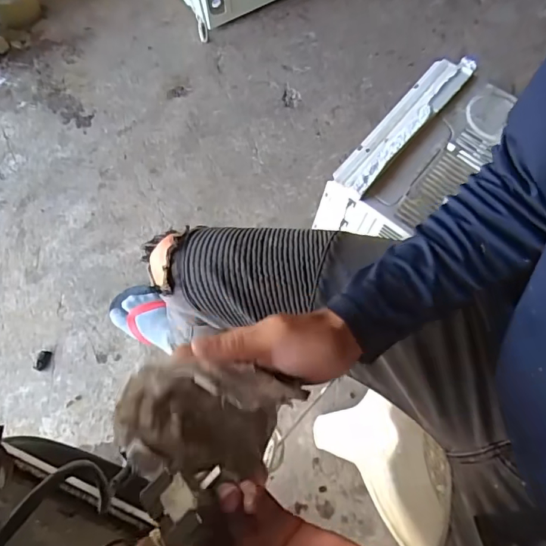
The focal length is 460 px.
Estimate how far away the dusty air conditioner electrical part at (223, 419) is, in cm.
37.8
